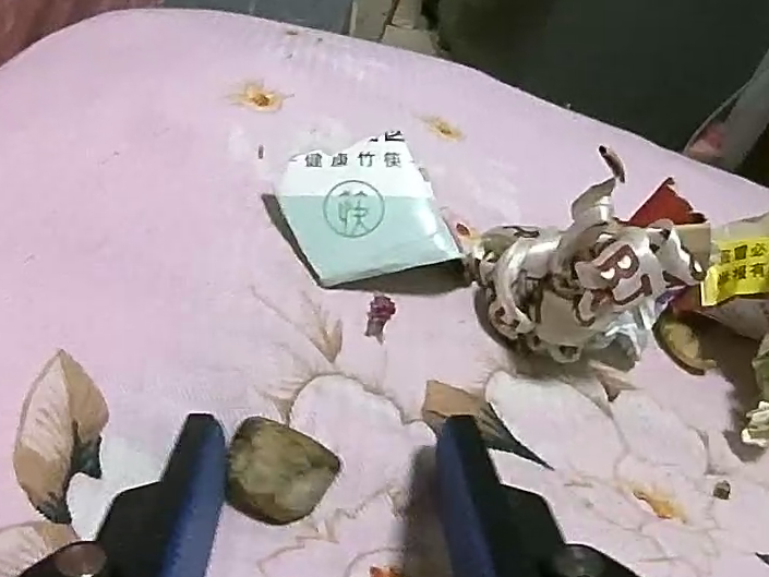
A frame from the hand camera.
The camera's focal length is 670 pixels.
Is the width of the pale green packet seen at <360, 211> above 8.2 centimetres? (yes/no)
no
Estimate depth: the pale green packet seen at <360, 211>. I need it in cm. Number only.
16.0
